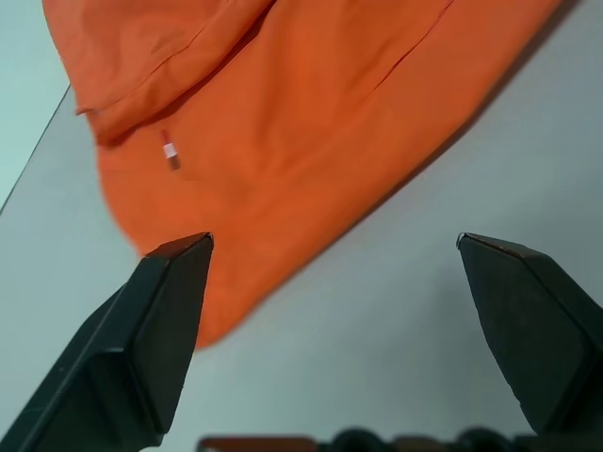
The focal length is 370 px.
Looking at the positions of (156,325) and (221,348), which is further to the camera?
(221,348)

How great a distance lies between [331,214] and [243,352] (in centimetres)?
7.2

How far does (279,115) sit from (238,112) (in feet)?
0.077

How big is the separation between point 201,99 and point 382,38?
0.108 metres

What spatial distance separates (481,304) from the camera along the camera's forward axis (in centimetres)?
9.3

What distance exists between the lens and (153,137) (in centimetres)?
22.9

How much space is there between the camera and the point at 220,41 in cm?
21.2

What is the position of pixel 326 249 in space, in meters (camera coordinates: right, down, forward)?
(0.011, 0.011, 0.167)

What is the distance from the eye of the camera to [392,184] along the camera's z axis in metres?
0.159

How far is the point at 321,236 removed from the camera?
16.3cm

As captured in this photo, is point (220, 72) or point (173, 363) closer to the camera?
point (173, 363)

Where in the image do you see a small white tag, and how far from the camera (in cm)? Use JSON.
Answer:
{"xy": [170, 150], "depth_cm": 21.9}

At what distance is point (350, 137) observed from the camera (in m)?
0.169

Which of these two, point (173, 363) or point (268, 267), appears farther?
point (268, 267)

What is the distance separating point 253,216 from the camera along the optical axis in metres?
0.181

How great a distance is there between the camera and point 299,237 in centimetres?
16.5

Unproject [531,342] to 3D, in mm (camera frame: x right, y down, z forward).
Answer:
(45, 23, 73)
